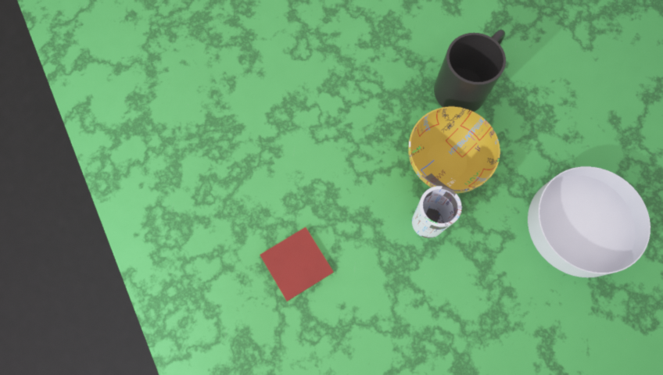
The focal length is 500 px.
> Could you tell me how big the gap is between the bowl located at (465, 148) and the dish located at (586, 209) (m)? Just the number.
0.061
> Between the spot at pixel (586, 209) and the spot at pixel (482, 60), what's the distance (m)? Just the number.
0.221
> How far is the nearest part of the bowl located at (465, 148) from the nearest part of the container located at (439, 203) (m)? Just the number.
0.009
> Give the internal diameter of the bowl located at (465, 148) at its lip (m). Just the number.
0.102
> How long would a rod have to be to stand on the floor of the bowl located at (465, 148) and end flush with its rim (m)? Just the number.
0.043
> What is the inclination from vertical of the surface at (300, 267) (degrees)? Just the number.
90
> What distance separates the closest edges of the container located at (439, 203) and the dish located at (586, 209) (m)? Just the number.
0.099
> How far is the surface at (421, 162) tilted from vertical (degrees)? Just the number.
51
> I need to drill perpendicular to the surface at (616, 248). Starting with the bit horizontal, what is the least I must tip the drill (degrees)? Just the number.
90
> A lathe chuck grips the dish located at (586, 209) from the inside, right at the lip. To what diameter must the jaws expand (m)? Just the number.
0.123
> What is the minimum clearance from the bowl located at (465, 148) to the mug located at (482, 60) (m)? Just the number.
0.014
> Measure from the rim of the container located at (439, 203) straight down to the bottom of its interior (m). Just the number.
0.071
